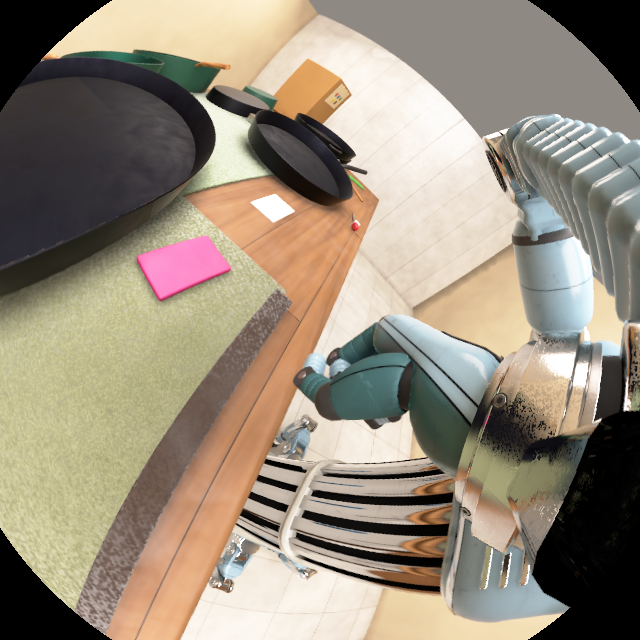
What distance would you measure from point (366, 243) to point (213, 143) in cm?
249.7

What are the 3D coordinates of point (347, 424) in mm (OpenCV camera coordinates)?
(162, 615, 1252)

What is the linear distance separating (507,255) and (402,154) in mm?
1650

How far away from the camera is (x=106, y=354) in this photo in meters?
0.129

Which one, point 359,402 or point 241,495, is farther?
point 241,495

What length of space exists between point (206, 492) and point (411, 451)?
5.976ft

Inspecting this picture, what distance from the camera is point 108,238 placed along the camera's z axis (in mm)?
144

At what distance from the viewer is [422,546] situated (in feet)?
0.501

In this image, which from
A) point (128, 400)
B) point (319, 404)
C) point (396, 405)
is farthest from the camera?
point (128, 400)

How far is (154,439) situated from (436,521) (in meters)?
0.305

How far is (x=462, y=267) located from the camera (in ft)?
7.703

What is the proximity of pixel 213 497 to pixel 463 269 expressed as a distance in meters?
2.969

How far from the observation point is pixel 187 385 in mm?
170

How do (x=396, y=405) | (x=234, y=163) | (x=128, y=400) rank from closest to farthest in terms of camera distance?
(x=396, y=405), (x=128, y=400), (x=234, y=163)

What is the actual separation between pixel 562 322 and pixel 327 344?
1.340m

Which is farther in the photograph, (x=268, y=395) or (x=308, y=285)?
(x=308, y=285)

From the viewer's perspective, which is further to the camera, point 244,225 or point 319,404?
point 244,225

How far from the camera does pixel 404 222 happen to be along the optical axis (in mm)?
2283

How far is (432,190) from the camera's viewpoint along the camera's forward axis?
1962 millimetres

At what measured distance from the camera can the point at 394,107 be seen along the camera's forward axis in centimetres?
152.1

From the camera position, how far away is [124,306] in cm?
15.6

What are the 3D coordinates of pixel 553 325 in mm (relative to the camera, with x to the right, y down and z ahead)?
(300, 7, 186)

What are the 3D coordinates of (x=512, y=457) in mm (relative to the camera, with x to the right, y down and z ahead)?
(36, 25, 26)
